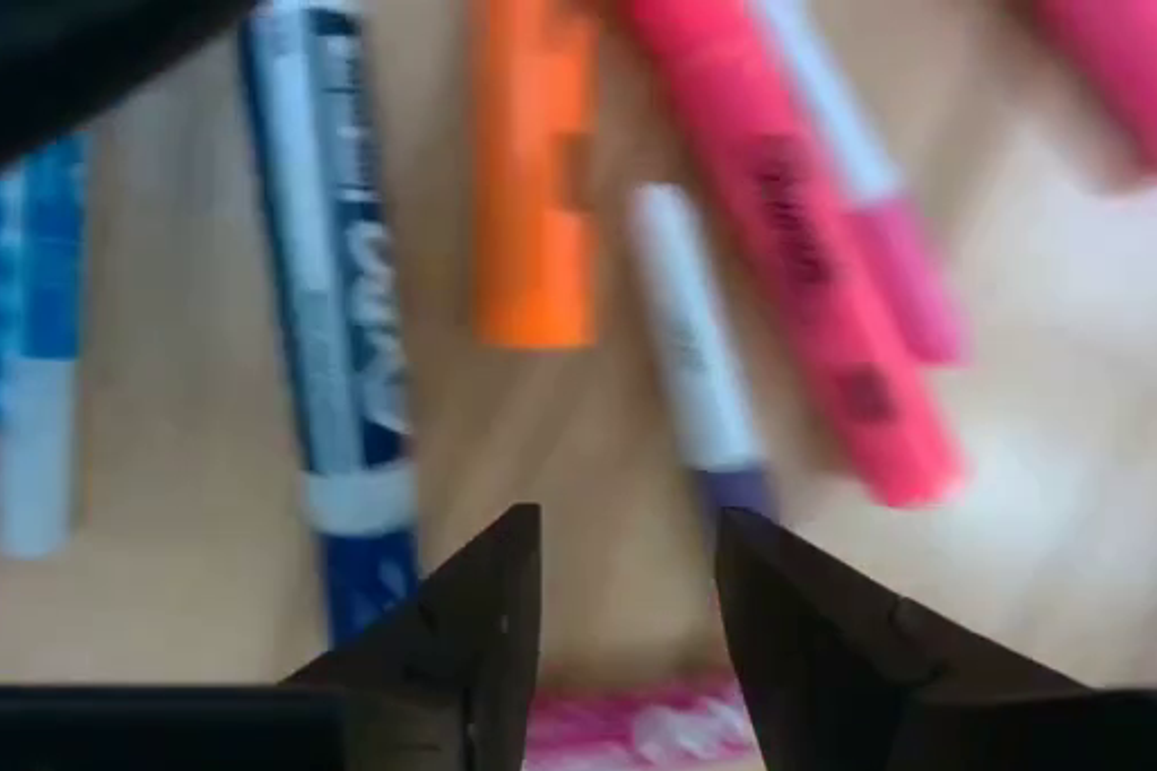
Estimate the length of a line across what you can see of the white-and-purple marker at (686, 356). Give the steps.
True size ≈ 1.3 cm
Endpoints: (659, 363), (731, 345)
Size in the image = √((731 − 659)² + (363 − 345)²) = 74 px
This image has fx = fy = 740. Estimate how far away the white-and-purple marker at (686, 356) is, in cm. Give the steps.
Distance = focal length × true size ÷ size in the image = 740 × 1.3 ÷ 74 = 13.0 cm
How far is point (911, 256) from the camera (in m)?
0.13
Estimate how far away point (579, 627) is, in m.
0.14
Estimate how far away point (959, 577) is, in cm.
16.4
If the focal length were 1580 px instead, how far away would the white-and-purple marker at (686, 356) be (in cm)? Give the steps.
Distance = focal length × true size ÷ size in the image = 1580 × 1.3 ÷ 74 = 27.8 cm
